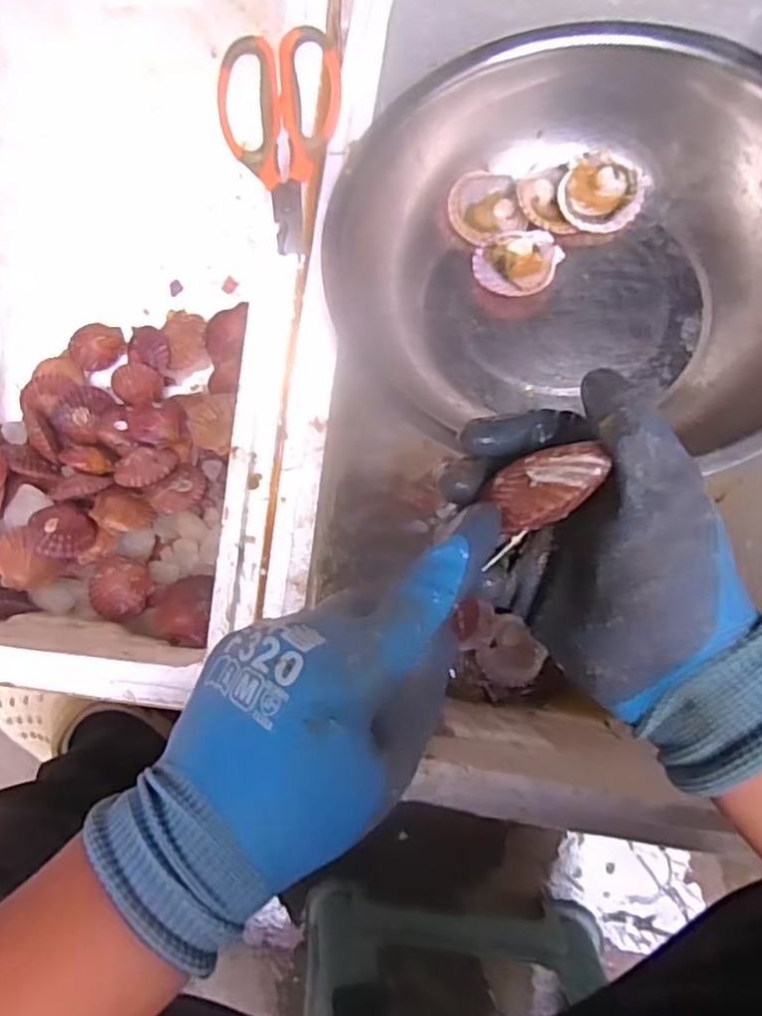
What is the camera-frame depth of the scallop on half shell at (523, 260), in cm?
60.7
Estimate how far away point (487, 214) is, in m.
0.620
